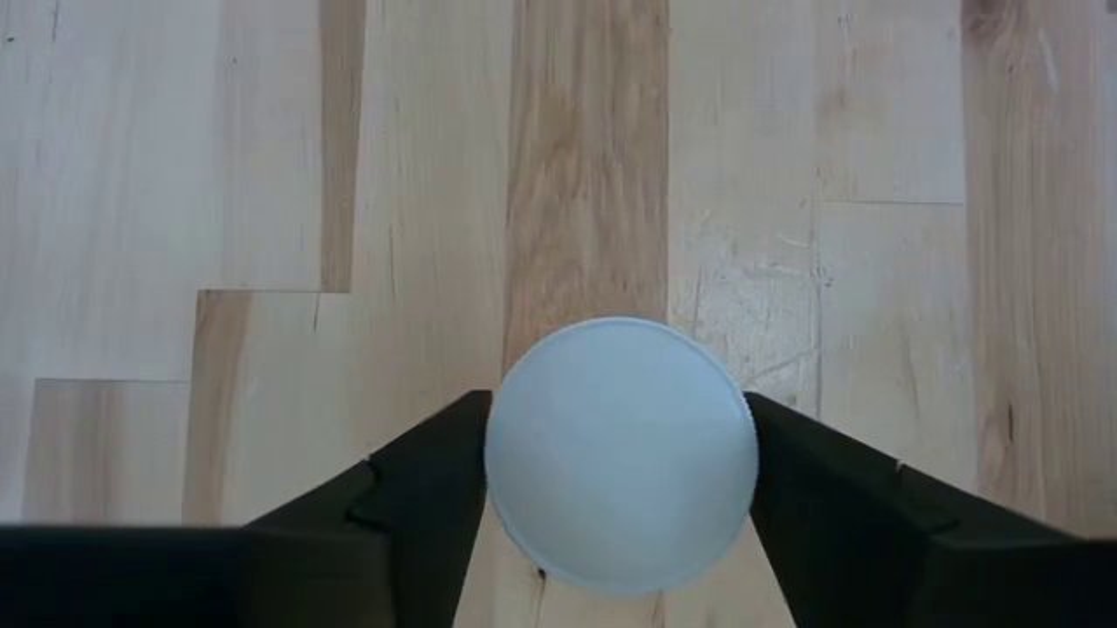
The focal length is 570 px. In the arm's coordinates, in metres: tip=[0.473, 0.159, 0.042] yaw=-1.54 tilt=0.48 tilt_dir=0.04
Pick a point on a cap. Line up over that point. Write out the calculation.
Cap: pixel (622, 456)
Spot straight below the gripper: (613, 413)
Gap right in the picture ≈ 0.000 m
Gap up in the picture ≈ -0.006 m
Picture right, in the arm's axes = (cos(yaw), sin(yaw)) = (cos(-1.54), sin(-1.54)) = (0.031, -1.000)
Picture up, in the arm's axes = (-sin(yaw), cos(yaw)) = (1.000, 0.031)
Move = gap right × picture right + gap up × picture up = 0.000 × (0.031, -1.000) + (-0.006) × (1.000, 0.031) = (-0.006, 0.000) m
Goal = tip + move = (0.473, 0.159) + (-0.006, 0.000) = (0.467, 0.159) m
Distance to move = √((-0.006)² + 0.000²) = 0.006 m
Already lined up (within 0.02 m)? 0.006 < 0.02, so yes
